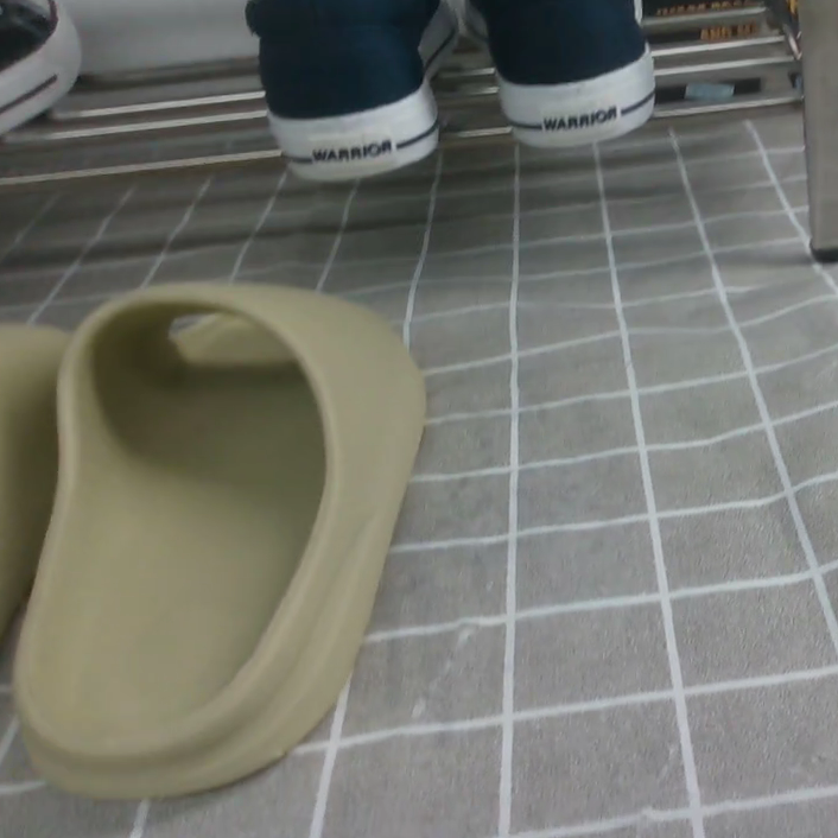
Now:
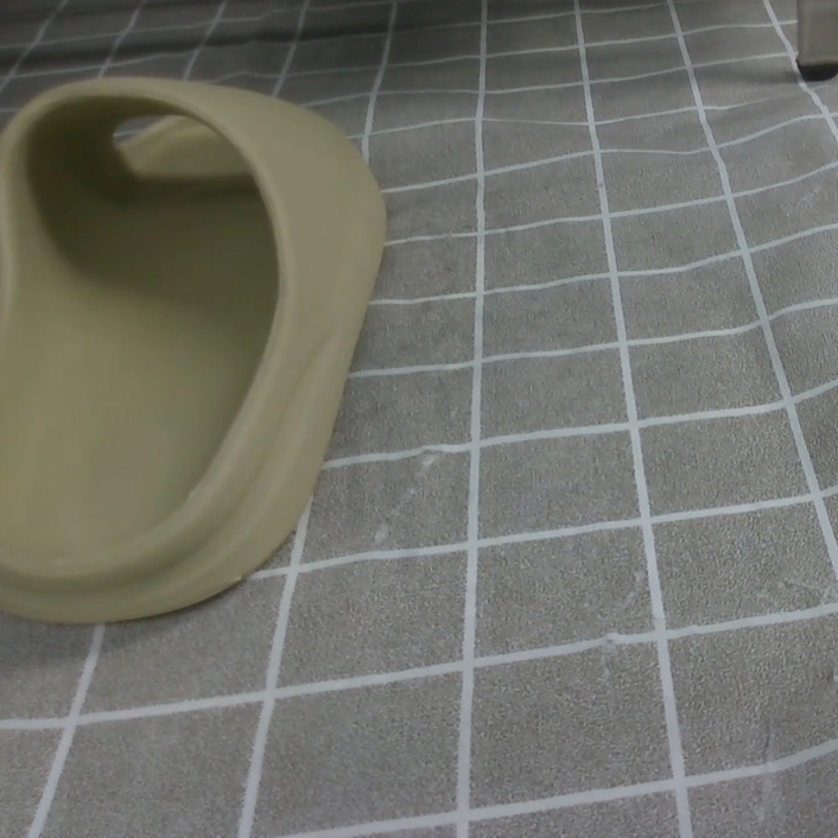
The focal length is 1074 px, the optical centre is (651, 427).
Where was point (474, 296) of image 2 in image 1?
[508, 471]
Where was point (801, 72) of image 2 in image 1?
[815, 256]
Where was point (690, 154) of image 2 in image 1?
[712, 333]
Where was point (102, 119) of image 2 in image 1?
[161, 319]
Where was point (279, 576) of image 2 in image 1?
[319, 751]
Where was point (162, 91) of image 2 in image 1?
[217, 296]
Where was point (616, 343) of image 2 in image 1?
[646, 515]
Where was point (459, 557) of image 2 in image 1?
[495, 730]
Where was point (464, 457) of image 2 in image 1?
[500, 630]
